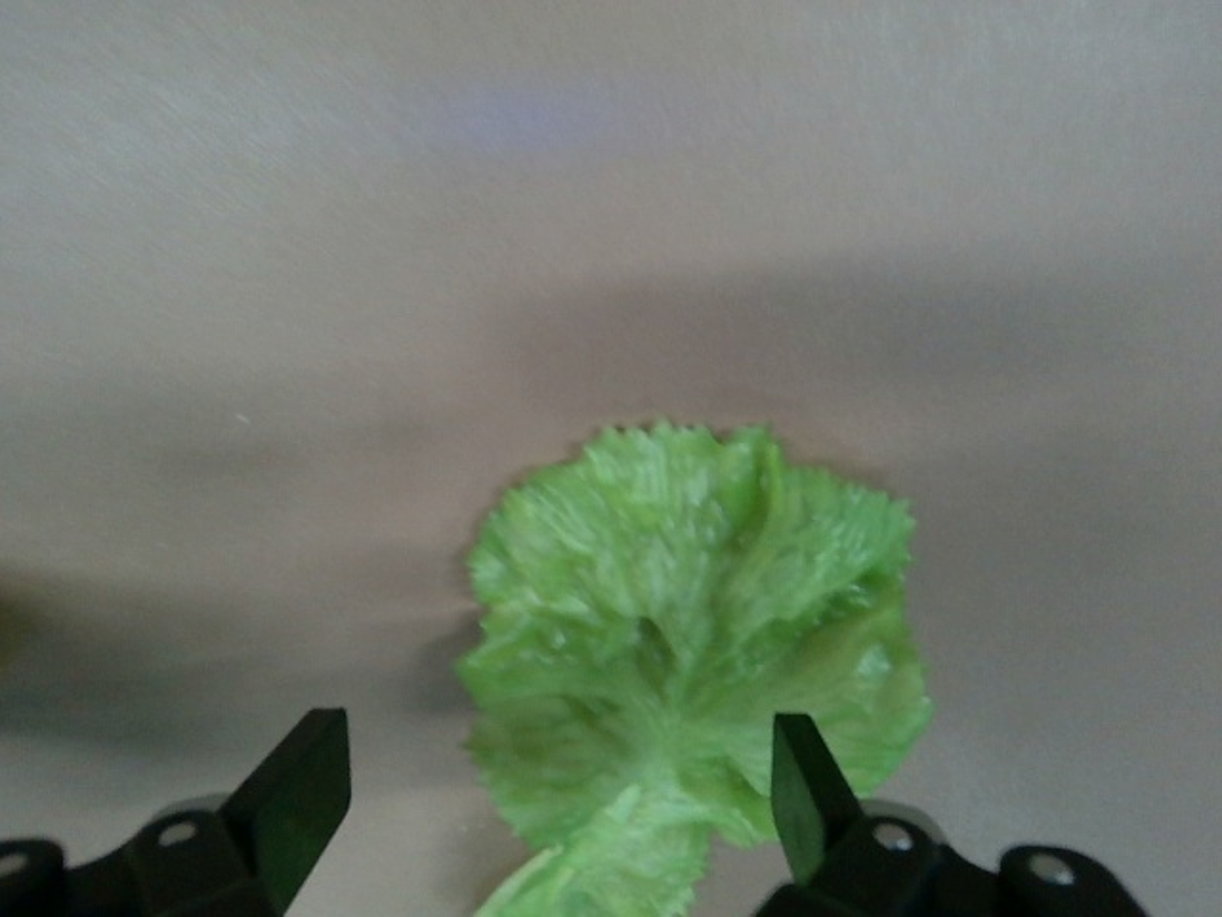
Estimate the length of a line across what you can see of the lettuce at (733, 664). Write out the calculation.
Real span: about 11.3 cm
Edges: (465, 684), (916, 651)
Span in the image = sqrt((916 - 465)^2 + (684 - 651)^2) = 452 px
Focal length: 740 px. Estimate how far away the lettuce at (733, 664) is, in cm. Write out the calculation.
Depth = focal length * real span / span in the image = 740 * 11.3 / 452 = 18.5 cm
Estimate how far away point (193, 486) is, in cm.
17.2
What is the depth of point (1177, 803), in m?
0.23
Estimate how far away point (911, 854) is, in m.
0.10
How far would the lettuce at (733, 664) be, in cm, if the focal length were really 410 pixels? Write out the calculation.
Depth = focal length * real span / span in the image = 410 * 11.3 / 452 = 10.2 cm
